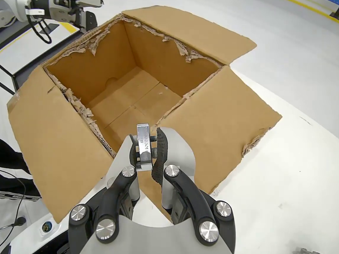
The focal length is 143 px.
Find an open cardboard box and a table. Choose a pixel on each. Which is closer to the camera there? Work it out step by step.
Open cardboard box: pixel (218, 121), depth ≈ 20.9 cm
Table: pixel (306, 174), depth ≈ 29.0 cm
Depths: 20.9 < 29.0
Closer to the camera: open cardboard box
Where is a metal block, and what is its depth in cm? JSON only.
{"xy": [143, 147], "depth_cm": 11.6}
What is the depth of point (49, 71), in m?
0.321
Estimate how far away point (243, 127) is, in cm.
20.7
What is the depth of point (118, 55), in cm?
41.1
